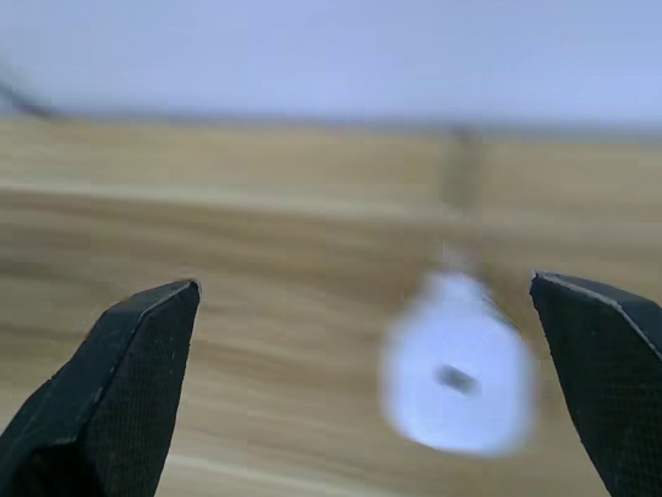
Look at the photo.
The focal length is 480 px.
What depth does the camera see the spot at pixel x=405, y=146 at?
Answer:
Roughly 276 mm.
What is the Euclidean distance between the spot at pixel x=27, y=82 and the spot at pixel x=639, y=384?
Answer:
Roughly 374 mm.
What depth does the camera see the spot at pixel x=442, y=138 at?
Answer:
Roughly 273 mm.
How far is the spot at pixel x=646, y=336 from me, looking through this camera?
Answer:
Roughly 68 mm.
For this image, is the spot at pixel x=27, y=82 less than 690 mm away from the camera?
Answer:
Yes.
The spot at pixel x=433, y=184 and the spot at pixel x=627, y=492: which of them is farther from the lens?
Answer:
The spot at pixel x=433, y=184.
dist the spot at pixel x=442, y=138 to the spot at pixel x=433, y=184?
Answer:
Roughly 29 mm.
